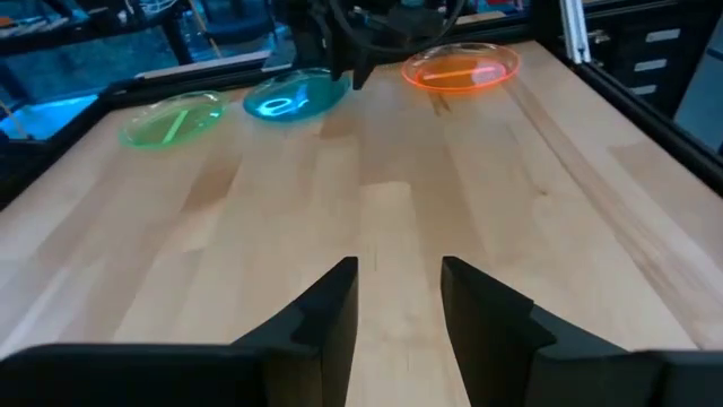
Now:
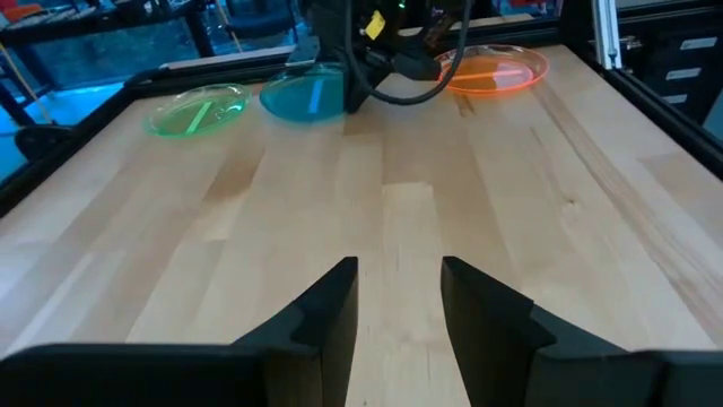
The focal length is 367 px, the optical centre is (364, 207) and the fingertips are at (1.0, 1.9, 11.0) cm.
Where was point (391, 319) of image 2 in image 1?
[369, 318]
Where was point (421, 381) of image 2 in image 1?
[401, 379]
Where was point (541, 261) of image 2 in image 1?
[517, 253]
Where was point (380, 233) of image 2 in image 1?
[359, 235]
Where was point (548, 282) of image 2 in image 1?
[523, 272]
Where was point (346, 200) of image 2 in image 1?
[324, 203]
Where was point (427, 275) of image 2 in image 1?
[406, 274]
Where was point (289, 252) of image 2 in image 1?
[269, 258]
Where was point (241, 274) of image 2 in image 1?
[221, 282]
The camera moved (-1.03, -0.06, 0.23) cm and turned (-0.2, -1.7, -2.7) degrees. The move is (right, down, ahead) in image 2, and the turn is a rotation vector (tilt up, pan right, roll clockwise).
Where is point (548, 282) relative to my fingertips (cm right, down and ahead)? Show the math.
Same point in image 1: (523, 272)
Lens distortion: small, but the shift is too small to rely on once the turn is undone
Depth ~ 25.4 cm
Right of the camera = (x - centre x) * depth / focal length = (548 - 364) * 25.4 / 367 = 12.7 cm
Down from the camera = (y - centre y) * depth / focal length = (282 - 207) * 25.4 / 367 = 5.2 cm
Offset = (right, down, depth) - fingertips = (12.7, 5.2, 25.4) - (1.0, 1.9, 11.0) = (11.7, 3.3, 14.4) cm
Between the fingers? no
